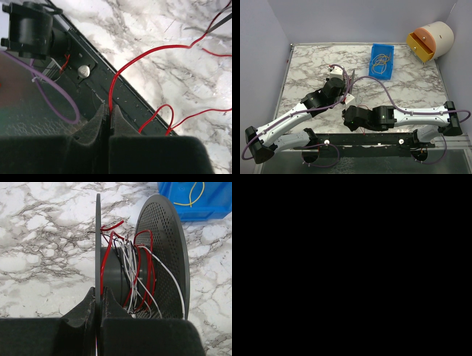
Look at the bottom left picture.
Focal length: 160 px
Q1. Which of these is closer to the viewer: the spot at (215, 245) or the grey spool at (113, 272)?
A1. grey spool at (113, 272)

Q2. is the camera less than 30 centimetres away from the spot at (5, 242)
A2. No

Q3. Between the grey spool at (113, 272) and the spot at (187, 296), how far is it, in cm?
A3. 7.3

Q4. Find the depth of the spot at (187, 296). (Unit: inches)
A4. 4.6

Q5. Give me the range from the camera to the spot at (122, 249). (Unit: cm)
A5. 17.2

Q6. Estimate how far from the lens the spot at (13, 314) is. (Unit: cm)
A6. 34.6

